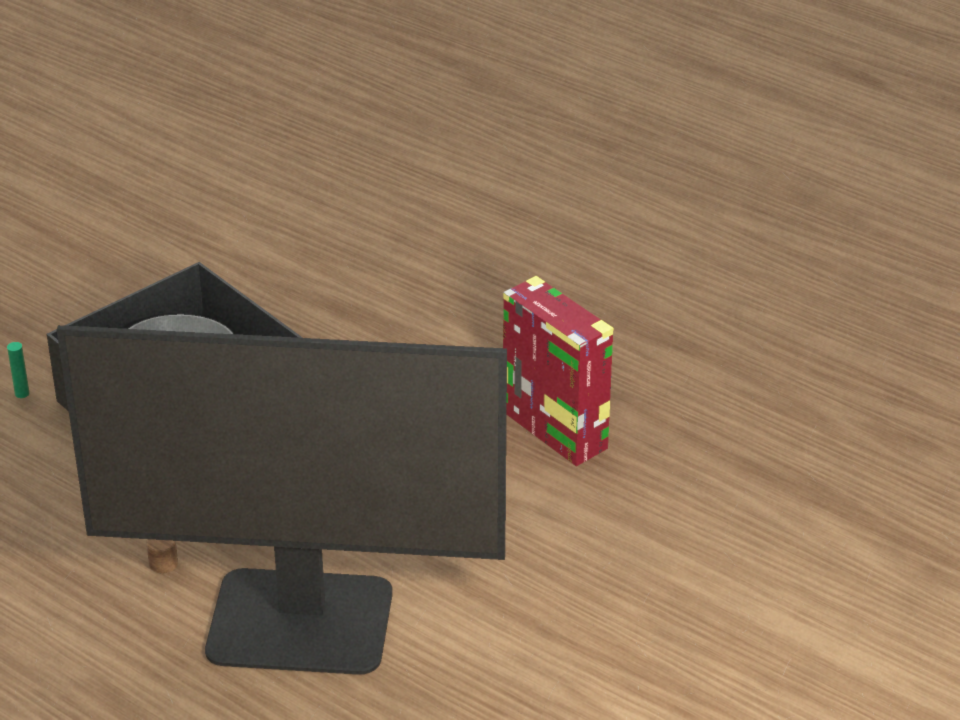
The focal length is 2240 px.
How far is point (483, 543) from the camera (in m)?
2.700
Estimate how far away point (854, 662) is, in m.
2.761
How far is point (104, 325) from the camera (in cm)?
315.6
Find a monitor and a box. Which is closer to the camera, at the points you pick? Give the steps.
Monitor: pixel (291, 470), depth ≈ 265.5 cm
Box: pixel (557, 369), depth ≈ 299.1 cm
Compare the depths: 265.5 < 299.1
Answer: monitor
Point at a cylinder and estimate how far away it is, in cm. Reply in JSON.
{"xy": [162, 555], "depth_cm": 286.8}
